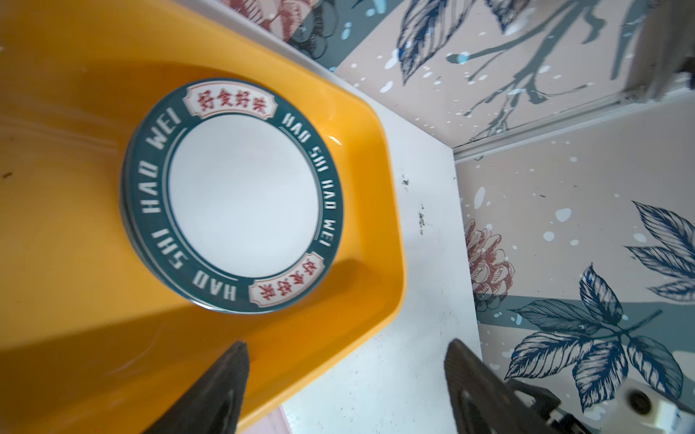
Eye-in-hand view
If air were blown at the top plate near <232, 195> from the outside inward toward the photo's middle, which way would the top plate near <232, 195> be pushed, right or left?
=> Right.
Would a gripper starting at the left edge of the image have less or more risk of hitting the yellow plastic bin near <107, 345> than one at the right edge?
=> More.
